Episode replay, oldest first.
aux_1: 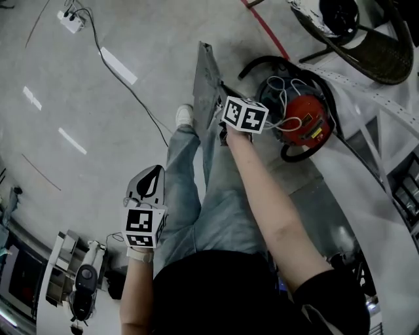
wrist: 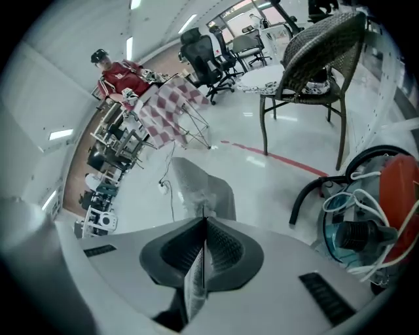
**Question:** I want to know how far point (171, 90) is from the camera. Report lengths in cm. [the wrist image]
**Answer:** 54

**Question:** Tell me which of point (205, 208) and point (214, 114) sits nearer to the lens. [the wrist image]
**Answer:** point (205, 208)

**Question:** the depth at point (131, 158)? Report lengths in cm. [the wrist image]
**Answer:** 191

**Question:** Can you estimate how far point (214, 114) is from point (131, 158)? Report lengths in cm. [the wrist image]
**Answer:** 198

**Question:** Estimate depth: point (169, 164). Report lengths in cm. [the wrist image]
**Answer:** 129

